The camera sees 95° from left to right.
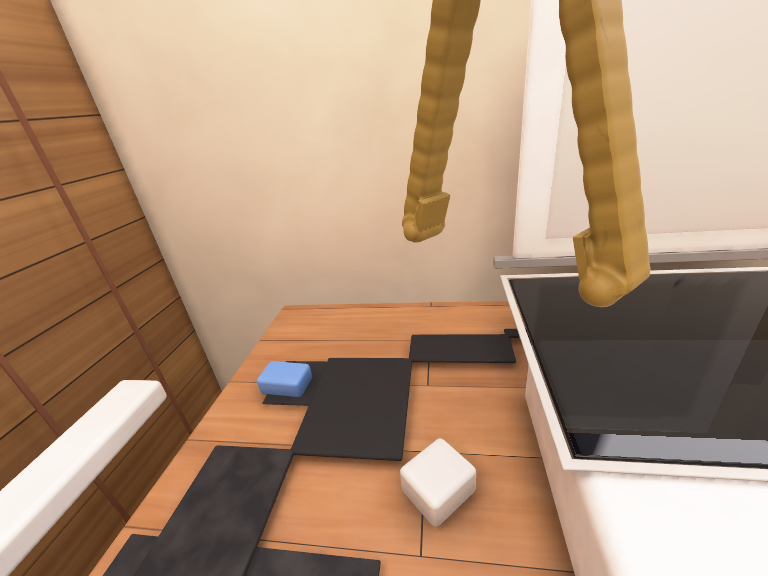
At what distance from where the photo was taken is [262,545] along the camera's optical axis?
0.45 metres

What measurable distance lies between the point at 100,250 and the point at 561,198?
1123 millimetres

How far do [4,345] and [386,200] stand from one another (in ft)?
2.92

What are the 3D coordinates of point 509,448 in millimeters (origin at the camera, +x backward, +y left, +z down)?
(-529, -188, 241)

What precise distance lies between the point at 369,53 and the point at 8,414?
108.2 centimetres

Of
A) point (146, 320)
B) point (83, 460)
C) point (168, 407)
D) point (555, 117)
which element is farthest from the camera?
point (168, 407)

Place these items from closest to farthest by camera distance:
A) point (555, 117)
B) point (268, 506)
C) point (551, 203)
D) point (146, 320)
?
point (268, 506) → point (555, 117) → point (551, 203) → point (146, 320)

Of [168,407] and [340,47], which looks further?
[168,407]

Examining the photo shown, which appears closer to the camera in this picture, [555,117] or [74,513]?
[555,117]

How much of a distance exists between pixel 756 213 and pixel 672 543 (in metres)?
0.67

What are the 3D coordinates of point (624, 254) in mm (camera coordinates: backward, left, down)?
(-184, -126, -18)

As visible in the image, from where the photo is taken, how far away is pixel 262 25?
2.600 feet

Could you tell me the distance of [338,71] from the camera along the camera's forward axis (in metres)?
0.82

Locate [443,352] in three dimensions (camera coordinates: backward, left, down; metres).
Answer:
(-0.717, -0.121, 0.131)

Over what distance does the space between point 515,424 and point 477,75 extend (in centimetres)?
72.4

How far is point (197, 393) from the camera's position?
1.27 metres

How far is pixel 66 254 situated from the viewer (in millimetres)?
846

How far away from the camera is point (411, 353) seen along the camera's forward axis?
2.378ft

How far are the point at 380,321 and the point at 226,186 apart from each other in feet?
1.91

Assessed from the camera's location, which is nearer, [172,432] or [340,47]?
[340,47]

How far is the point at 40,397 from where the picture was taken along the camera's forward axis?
784 millimetres

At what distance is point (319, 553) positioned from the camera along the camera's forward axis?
432 mm

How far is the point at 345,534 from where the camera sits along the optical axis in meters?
0.45
